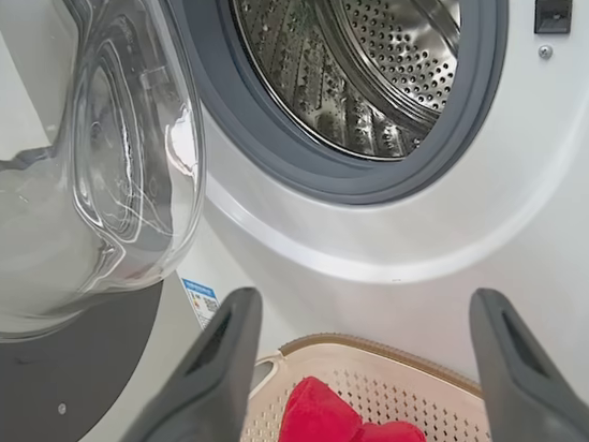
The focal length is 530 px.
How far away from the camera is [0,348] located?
326 mm

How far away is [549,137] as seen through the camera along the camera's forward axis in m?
0.36

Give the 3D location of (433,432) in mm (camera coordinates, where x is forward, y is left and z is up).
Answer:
(533, -146, -224)

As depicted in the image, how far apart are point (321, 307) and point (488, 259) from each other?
0.23 metres

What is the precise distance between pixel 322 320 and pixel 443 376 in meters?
0.16

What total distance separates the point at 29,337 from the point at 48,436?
7.2cm

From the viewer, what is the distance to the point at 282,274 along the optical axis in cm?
61.4

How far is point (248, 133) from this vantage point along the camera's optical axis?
572 mm

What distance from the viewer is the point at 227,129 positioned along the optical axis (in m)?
0.58

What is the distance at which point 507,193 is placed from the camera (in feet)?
1.33

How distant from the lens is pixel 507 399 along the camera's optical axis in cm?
8.3

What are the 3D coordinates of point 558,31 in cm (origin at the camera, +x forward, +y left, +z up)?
(33.1, -16.7, 12.1)

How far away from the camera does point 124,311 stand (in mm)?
435

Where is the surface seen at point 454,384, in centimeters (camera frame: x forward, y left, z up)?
(50.2, -15.7, -16.2)

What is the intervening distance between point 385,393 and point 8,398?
372 mm

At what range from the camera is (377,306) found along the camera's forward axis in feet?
1.77

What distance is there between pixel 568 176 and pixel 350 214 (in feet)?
0.73

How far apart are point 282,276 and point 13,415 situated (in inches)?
12.92
